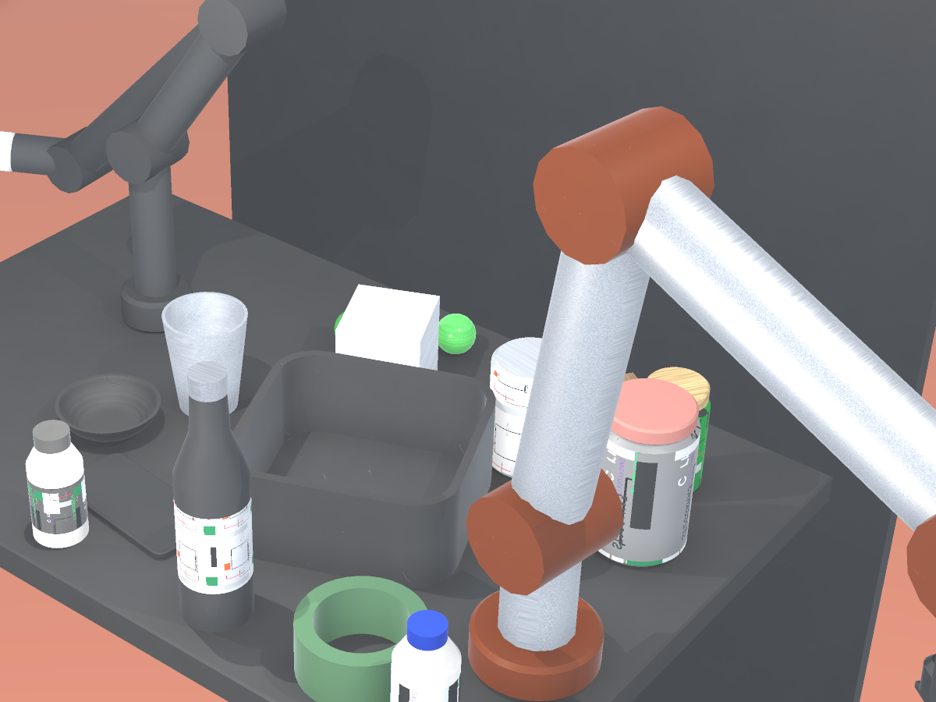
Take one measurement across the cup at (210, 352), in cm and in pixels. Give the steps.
True span ≈ 6.6 cm
Endpoints: (169, 354), (242, 351)
Apparent span = √((242 − 169)² + (354 − 351)²) = 73 px
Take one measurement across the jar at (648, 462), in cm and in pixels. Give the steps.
True span ≈ 15.8 cm
Endpoints: (636, 565), (659, 380)
Apparent span = √((659 − 636)² + (565 − 380)²) = 186 px
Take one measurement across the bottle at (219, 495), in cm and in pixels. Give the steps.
True span ≈ 5.8 cm
Endpoints: (174, 498), (250, 494)
Apparent span = √((250 − 174)² + (498 − 494)²) = 76 px
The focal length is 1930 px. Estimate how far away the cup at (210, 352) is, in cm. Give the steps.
Depth = focal length × true span / apparent span = 1930 × 6.6 / 73 = 174.5 cm
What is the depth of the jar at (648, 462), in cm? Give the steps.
Depth = focal length × true span / apparent span = 1930 × 15.8 / 186 = 163.9 cm
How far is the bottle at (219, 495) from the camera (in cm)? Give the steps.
Depth = focal length × true span / apparent span = 1930 × 5.8 / 76 = 147.3 cm
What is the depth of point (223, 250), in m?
2.046
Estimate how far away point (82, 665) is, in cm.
243.8
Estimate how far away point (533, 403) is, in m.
1.372
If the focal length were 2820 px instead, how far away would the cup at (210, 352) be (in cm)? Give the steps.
Depth = focal length × true span / apparent span = 2820 × 6.6 / 73 = 255.0 cm
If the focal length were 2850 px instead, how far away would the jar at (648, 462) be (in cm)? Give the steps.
Depth = focal length × true span / apparent span = 2850 × 15.8 / 186 = 242.1 cm
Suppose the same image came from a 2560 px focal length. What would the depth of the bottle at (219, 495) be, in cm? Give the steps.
Depth = focal length × true span / apparent span = 2560 × 5.8 / 76 = 195.4 cm
